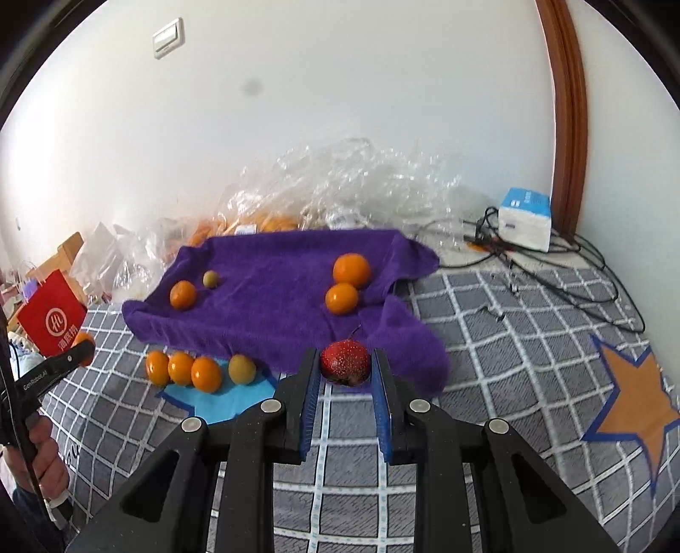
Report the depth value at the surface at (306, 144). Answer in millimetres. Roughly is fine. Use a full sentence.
Measured from the camera, the surface at (306, 144) is 431 mm away.

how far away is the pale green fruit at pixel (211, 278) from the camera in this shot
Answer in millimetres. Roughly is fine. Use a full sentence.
The distance between the lens and the pale green fruit at pixel (211, 278) is 337 mm.

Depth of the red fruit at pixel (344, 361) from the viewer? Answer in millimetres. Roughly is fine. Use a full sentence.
The z-distance from the camera to the red fruit at pixel (344, 361) is 109 mm.

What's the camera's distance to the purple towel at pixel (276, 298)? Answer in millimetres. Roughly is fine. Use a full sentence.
From the viewpoint of this photo, the purple towel at pixel (276, 298) is 305 mm away.

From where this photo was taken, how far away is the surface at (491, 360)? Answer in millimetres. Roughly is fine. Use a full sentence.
The surface at (491, 360) sits 193 mm from the camera.

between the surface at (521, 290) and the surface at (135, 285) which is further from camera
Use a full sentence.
In this photo, of the surface at (521, 290) and the surface at (135, 285), the more distant one is the surface at (135, 285).

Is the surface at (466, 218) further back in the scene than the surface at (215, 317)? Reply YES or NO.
YES.

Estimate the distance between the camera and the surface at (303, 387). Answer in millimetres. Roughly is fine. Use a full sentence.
The surface at (303, 387) is at a depth of 87 mm.

